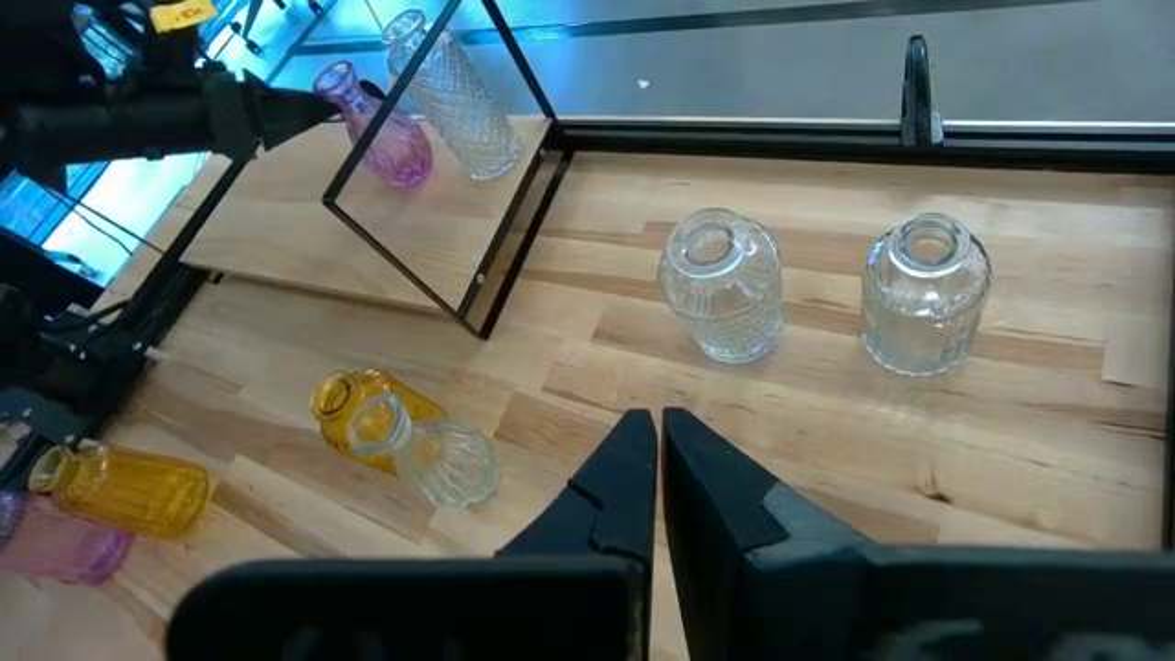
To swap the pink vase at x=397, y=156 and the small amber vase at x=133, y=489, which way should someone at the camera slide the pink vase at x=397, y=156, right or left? left
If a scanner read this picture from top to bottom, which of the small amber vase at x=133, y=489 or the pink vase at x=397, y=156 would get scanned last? the small amber vase
